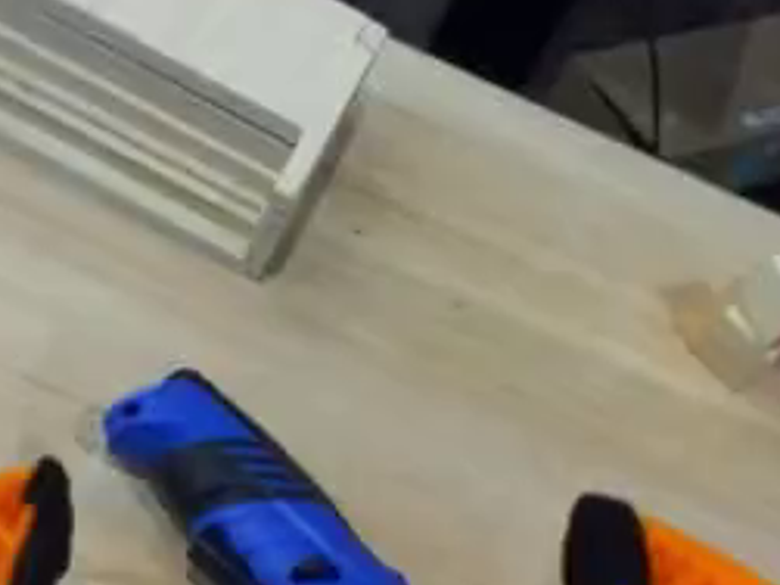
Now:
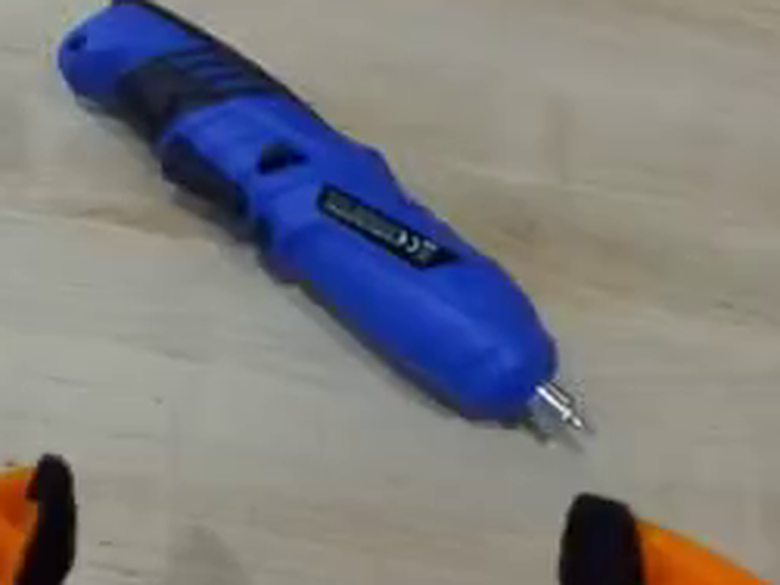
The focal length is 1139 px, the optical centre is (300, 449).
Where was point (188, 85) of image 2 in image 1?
[234, 477]
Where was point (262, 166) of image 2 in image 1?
[295, 576]
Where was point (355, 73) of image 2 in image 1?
[382, 479]
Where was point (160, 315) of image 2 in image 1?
out of view
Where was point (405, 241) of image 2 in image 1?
out of view
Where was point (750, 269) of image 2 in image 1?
out of view
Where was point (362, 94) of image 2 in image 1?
[385, 502]
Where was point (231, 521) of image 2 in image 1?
out of view
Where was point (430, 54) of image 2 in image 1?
[454, 475]
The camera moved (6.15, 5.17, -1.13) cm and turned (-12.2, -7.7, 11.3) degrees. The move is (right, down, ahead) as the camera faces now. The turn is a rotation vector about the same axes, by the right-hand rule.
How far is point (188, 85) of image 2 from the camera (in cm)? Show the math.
Match in image 1: (234, 477)
Lens distortion: small
Without the rotation = (234, 477) rotated by (12.2, 7.7, -11.3) degrees = (370, 230)
Parallax in x = 370 - 188 = 182 px
Pixels from centre = 370 - 300 = 70 px
Depth = (focal length · move right - pixels from centre · move ahead) / parallax = (1139 · 6.15 - 70 · (-1.13)) / 182 = (7004.85 - (-79.1)) / 182 = 7083.95 / 182 = 38.9 cm
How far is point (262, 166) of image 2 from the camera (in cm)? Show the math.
Match in image 1: (295, 576)
Lens distortion: small
Without the rotation = (295, 576) rotated by (12.2, 7.7, -11.3) degrees = (450, 317)
Parallax in x = 450 - 262 = 188 px
Pixels from centre = 450 - 300 = 150 px
Depth = (focal length · move right - pixels from centre · move ahead) / parallax = (1139 · 6.15 - 150 · (-1.13)) / 188 = (7004.85 - (-169.5)) / 188 = 7174.35 / 188 = 38.2 cm
